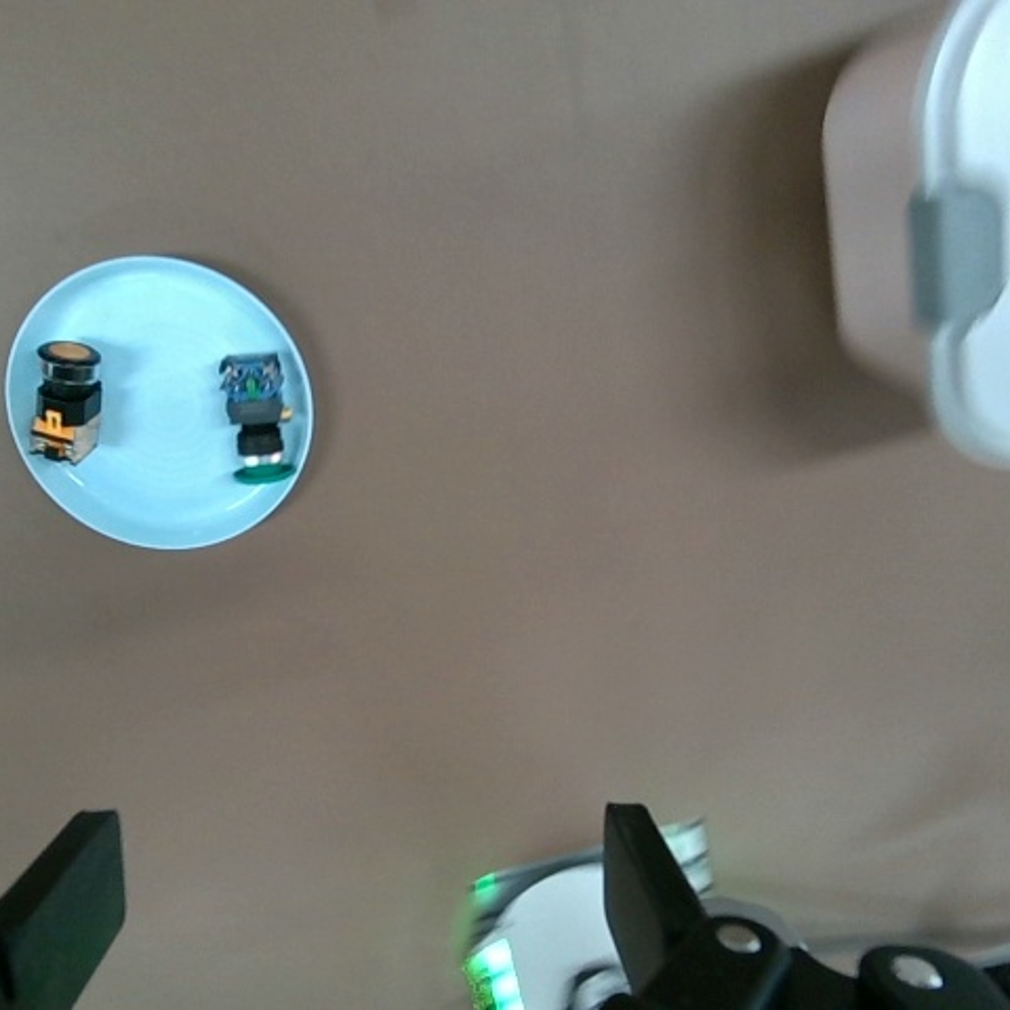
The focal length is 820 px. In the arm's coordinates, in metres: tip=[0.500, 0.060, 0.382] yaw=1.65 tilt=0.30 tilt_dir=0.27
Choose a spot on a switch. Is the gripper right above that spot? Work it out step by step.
Switch: pixel (66, 396)
Where the gripper would land: (364, 387)
Gap right in the picture: about -0.175 m
Gap up in the picture: about 0.009 m
Picture right, in the arm's axes = (cos(yaw), sin(yaw)) = (cos(1.65), sin(1.65)) = (-0.079, 0.997)
Picture up, in the arm's axes = (-sin(yaw), cos(yaw)) = (-0.997, -0.079)
Move = gap right * picture right + gap up * picture up = -0.175 * (-0.079, 0.997) + 0.009 * (-0.997, -0.079) = (0.005, -0.175) m
Target = tip + move = (0.500, 0.060) + (0.005, -0.175) = (0.505, -0.115) m
Distance to move = sqrt(0.005^2 + (-0.175)^2) = 0.175 m
Lined up (within 0.02 m)? 0.175 >= 0.02, so no
